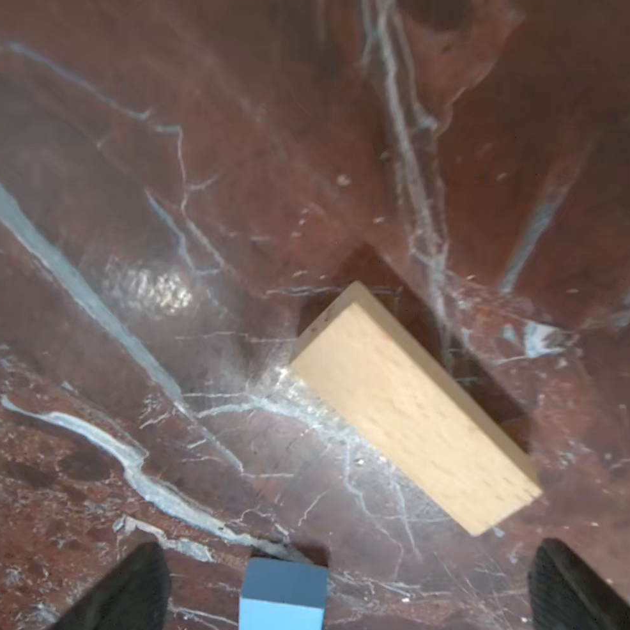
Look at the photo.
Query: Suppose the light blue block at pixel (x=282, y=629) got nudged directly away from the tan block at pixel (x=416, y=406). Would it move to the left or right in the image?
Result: left
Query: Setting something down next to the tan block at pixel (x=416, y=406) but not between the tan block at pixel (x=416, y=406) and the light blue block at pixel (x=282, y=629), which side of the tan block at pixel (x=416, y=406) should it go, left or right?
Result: right
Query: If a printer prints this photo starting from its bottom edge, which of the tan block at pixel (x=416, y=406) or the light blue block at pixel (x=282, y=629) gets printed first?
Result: the light blue block
